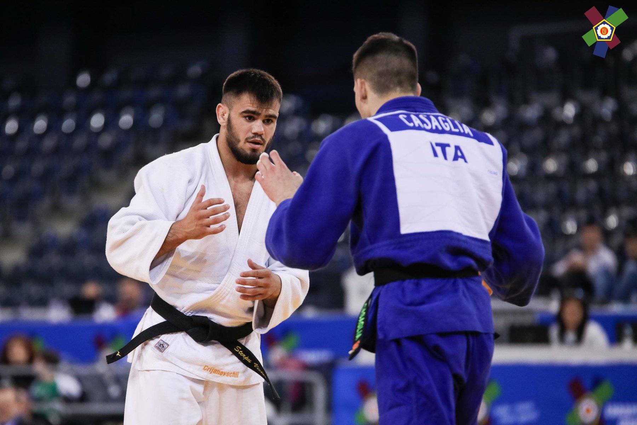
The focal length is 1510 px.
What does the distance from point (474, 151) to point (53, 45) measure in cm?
3485

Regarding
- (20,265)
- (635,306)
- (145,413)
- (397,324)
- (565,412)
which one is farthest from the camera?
(20,265)

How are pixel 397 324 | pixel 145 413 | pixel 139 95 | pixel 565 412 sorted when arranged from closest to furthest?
pixel 397 324
pixel 145 413
pixel 565 412
pixel 139 95

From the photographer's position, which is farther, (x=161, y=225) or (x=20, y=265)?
(x=20, y=265)

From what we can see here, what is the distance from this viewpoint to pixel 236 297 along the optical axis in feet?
20.5

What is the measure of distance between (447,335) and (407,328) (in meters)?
0.14

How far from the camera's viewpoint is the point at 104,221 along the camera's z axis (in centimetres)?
2911

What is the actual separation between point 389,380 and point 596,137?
1995 cm

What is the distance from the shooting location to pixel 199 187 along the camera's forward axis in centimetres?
638

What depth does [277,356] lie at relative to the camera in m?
15.3

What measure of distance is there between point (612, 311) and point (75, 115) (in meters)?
21.9

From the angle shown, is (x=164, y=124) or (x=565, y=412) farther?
(x=164, y=124)

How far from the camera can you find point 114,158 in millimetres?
32312

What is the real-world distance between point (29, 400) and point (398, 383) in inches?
327

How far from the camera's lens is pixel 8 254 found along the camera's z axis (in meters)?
31.3

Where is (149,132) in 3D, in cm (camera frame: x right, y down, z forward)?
(-367, -173, 3278)

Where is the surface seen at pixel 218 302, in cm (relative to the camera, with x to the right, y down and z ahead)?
(-41, 37, 620)

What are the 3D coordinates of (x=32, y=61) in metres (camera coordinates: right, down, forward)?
(-7.83, -4.14, 41.37)

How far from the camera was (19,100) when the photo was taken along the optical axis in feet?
119

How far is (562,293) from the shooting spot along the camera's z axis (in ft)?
48.4

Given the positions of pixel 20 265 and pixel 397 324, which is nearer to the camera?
pixel 397 324

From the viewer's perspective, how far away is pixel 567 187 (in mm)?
23125

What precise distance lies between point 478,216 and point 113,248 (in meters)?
1.67
